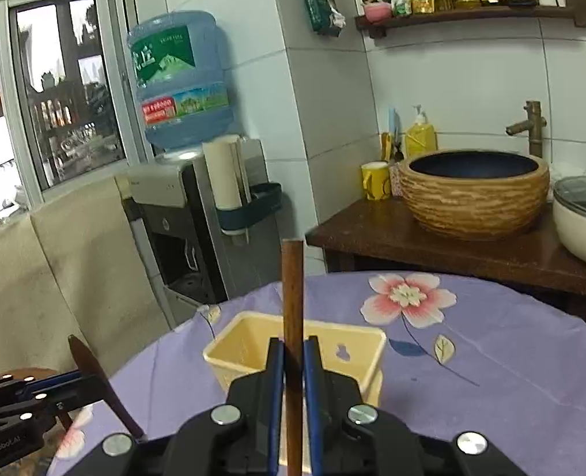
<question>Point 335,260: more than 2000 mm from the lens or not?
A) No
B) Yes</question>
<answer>A</answer>
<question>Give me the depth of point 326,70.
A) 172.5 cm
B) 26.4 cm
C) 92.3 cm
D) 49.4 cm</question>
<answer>C</answer>
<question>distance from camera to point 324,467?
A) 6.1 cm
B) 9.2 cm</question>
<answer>A</answer>
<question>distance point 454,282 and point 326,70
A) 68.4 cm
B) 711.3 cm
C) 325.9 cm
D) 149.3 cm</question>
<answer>A</answer>
